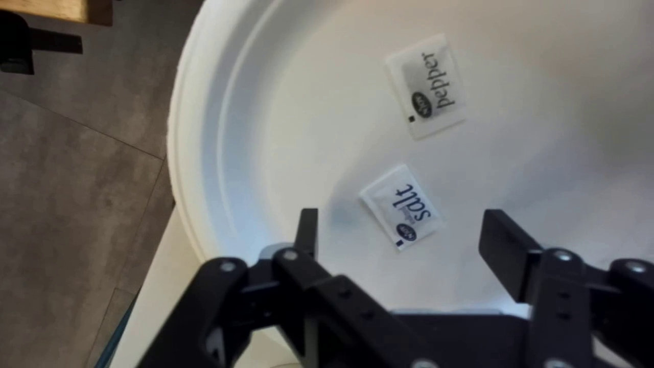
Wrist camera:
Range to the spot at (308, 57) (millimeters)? 156 millimeters.
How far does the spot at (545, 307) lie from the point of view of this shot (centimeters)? 8.8 centimeters.
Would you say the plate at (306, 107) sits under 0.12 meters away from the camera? Nope.
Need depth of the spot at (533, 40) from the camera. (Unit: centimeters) 15.8 centimeters.
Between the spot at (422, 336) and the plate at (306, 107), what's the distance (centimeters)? 10.7 centimeters.
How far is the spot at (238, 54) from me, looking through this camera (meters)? 0.149 meters.
